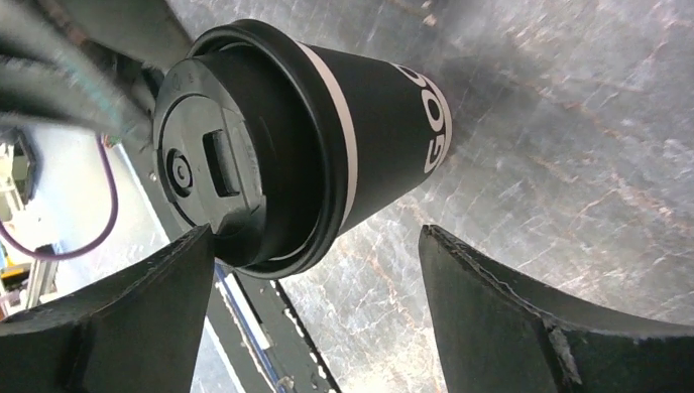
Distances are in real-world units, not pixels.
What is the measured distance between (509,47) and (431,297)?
4.70 inches

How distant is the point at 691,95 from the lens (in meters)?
0.158

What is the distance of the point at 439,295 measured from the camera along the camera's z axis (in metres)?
0.129

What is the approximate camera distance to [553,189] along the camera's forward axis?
19.4 centimetres

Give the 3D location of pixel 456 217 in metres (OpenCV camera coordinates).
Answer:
(0.055, 0.010, 0.226)

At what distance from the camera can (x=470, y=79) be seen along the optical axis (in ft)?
0.678

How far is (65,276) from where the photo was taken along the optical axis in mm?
710

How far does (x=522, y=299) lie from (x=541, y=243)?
0.129 meters

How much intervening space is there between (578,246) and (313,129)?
136 millimetres

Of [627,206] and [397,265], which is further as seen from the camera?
[397,265]

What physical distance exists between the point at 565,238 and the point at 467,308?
112 mm

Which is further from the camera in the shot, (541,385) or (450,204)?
(450,204)

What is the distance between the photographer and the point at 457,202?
224mm

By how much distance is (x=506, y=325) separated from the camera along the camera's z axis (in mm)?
84

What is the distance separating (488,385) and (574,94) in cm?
13.5

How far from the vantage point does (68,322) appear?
66 mm

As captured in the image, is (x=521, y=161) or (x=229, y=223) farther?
(x=521, y=161)

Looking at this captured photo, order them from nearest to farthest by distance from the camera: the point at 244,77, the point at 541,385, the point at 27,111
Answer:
the point at 541,385
the point at 244,77
the point at 27,111

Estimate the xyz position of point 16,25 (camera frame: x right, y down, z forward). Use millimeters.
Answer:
(-107, -55, 132)

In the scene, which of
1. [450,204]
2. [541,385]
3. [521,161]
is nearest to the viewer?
[541,385]

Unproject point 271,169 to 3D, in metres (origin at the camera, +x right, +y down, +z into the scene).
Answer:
(-0.020, -0.007, 0.114)

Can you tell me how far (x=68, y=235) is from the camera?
2.157ft
